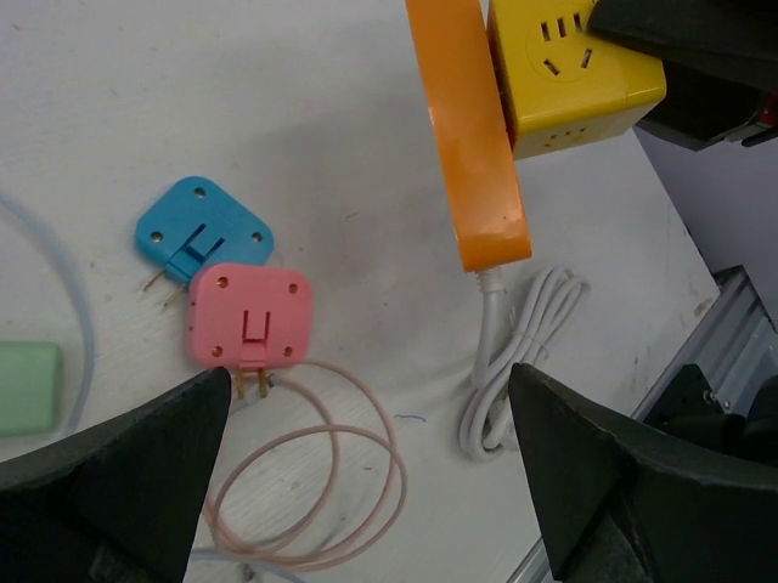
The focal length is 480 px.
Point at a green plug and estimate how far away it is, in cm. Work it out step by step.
Position in the image: (30, 364)
Edges: (31, 343), (31, 432)
Apparent size = 432 - 343 = 89 px
Actual size: about 3.8 cm
Depth = focal length * actual size / apparent size = 480 * 3.8 / 89 = 20.5 cm
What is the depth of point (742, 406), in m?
0.517
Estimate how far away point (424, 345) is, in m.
0.336
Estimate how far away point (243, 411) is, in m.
0.265
